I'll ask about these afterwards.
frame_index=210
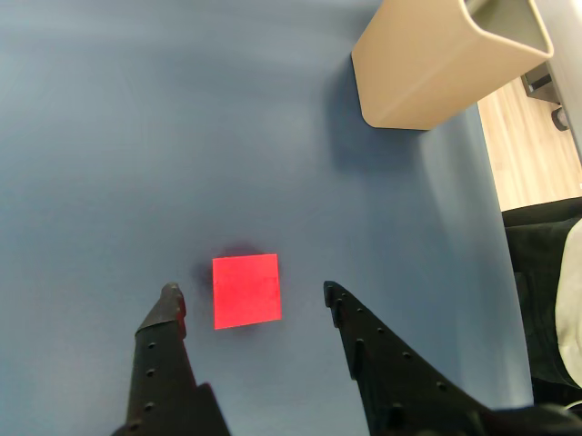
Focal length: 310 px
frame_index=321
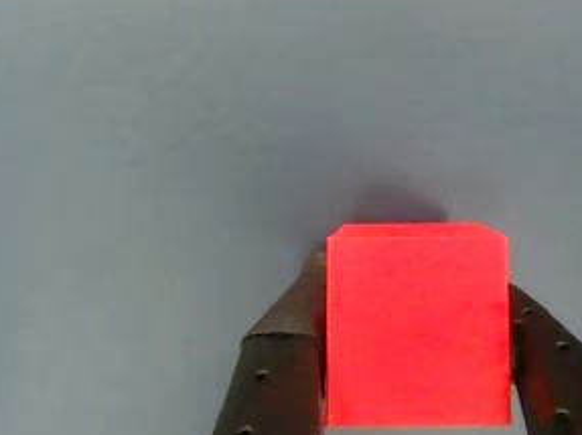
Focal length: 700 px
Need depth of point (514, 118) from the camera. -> Around 6.6 in.
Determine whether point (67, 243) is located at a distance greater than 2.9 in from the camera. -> yep
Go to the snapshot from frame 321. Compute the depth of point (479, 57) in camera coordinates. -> Around 6.6 in.
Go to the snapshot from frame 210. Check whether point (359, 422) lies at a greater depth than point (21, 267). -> yep
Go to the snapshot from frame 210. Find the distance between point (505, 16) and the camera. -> About 8.4 in.
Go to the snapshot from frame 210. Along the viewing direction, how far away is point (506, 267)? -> The depth is 10.7 in.
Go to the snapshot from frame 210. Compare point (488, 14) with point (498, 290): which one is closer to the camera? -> The closer one is point (488, 14).
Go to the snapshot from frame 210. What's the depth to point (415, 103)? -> It's 9.0 in away.
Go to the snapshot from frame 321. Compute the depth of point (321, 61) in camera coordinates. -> It's roughly 6.6 in from the lens.
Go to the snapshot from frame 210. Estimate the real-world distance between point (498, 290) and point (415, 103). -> They're about 6.7 in apart.
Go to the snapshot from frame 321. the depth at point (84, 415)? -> It's 6.6 in away.
